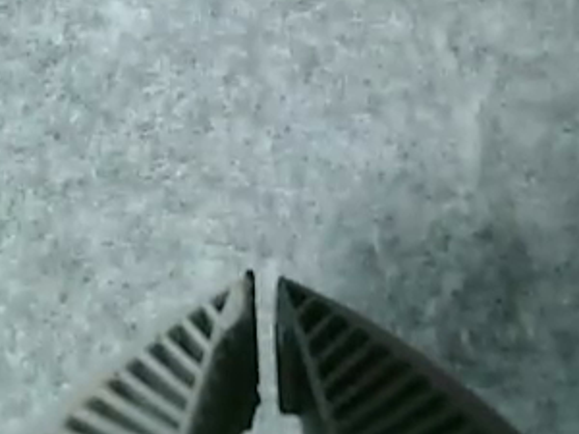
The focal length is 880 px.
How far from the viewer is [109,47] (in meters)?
0.159

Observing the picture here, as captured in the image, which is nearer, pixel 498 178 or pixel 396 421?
pixel 396 421

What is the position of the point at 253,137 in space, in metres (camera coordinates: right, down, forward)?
(-0.006, -0.014, 0.150)

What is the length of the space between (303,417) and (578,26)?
7.7 cm

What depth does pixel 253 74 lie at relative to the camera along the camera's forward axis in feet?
0.497

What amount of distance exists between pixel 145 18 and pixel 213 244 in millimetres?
44

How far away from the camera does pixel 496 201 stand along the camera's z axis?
0.458 feet

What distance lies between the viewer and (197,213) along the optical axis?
0.494 ft

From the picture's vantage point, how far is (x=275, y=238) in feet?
0.482

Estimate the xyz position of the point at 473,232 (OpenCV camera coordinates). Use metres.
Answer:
(0.030, 0.002, 0.140)

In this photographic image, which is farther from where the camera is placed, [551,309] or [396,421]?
[551,309]

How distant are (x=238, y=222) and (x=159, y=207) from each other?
1.5 centimetres

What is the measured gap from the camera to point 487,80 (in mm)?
142

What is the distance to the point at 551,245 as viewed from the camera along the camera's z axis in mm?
137

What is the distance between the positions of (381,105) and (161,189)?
0.041 m

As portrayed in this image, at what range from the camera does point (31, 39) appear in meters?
0.163

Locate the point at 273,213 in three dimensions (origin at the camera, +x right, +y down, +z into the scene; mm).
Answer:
(-3, -1, 148)

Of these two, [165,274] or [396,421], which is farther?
[165,274]

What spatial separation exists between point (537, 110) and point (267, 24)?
0.049 meters

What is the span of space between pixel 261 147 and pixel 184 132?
0.014 m

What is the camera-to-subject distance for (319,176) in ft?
0.480
